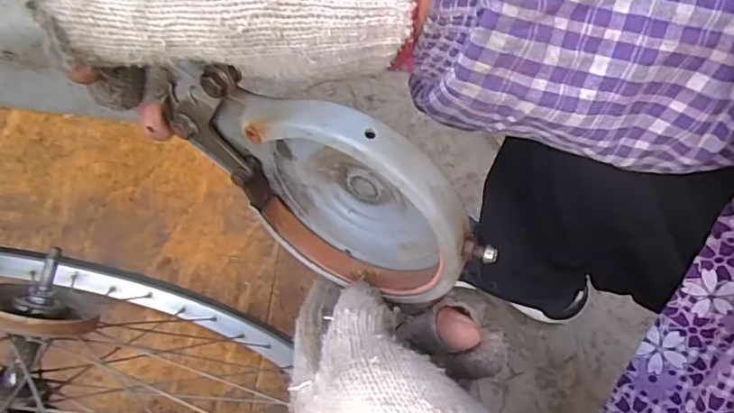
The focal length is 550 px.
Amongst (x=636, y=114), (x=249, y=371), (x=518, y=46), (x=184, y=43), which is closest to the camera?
(x=184, y=43)

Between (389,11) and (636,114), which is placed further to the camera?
(636,114)

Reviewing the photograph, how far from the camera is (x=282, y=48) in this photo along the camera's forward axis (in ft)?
0.624

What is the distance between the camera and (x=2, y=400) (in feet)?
1.328

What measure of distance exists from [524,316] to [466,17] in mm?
605

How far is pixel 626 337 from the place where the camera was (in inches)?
29.32

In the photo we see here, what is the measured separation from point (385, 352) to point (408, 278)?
5.4cm

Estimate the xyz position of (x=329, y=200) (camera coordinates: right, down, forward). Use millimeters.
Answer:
(-18, -3, 268)

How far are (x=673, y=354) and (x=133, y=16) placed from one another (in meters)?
0.371

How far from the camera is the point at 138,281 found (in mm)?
692

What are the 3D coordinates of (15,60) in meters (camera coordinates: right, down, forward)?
(-0.567, -0.235, 0.886)

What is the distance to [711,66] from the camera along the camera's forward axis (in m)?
0.222

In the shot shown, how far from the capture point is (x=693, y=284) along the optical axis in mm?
341

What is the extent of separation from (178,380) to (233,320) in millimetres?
107

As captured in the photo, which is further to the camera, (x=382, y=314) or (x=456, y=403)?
(x=382, y=314)

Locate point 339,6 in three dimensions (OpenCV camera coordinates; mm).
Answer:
(-10, -70, 191)

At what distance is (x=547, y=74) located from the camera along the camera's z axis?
21.6 centimetres

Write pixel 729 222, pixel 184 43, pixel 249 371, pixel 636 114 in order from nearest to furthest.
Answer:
pixel 184 43, pixel 636 114, pixel 729 222, pixel 249 371

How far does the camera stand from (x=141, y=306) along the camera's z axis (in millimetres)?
706

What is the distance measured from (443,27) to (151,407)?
63.3 centimetres

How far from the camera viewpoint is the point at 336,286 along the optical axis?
0.926ft

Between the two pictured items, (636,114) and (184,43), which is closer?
(184,43)

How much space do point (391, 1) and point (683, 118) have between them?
0.139 m
